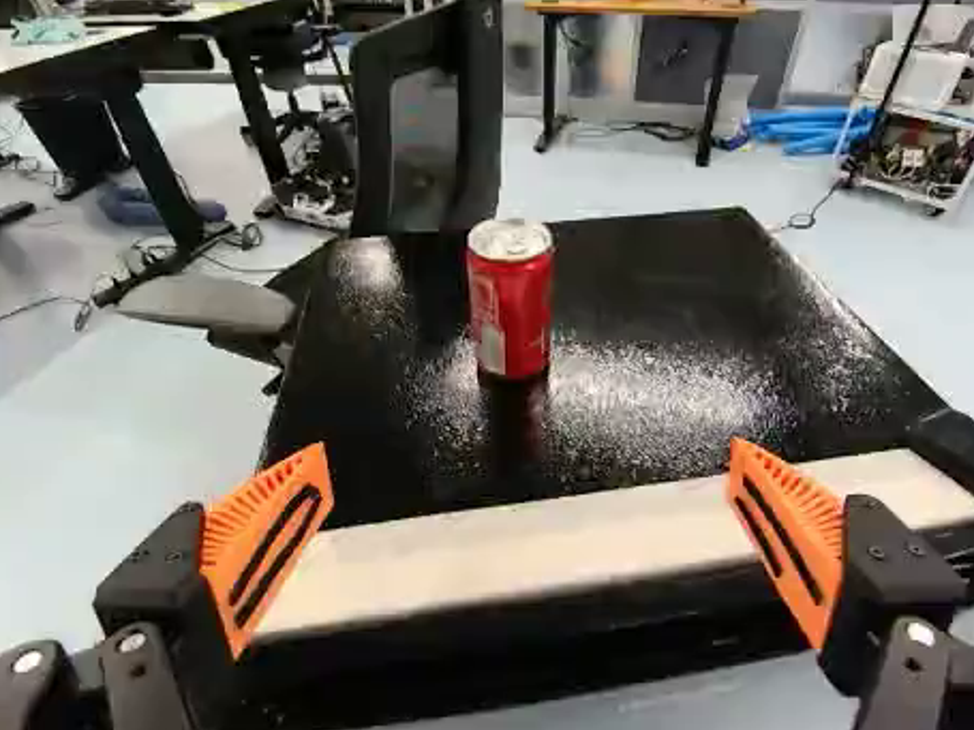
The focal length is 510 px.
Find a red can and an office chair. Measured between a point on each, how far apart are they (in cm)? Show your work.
Red can: pixel (510, 313), depth ~ 33.4 cm
Office chair: pixel (427, 118), depth ~ 64.4 cm
Gap across the image ~ 29.2 cm
Depth gap = 64.4 - 33.4 = 31.0 cm
Distance = sqrt(gap across the image**2 + depth gap**2) = sqrt(29.2**2 + 31.0**2) = 42.6 cm
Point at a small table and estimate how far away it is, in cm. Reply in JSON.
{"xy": [647, 7], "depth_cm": 225.6}
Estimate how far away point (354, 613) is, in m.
0.253
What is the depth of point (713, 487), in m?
0.305
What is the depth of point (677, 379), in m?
0.379
